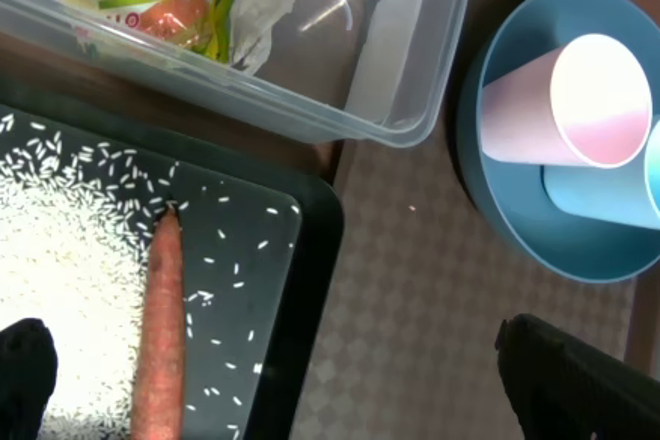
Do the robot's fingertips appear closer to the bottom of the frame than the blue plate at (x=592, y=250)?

Yes.

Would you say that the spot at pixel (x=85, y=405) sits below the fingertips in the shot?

Yes.

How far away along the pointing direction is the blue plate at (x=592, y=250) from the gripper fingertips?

Roughly 214 mm.

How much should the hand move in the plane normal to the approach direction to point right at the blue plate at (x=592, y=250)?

Right by 227 mm / down by 131 mm.

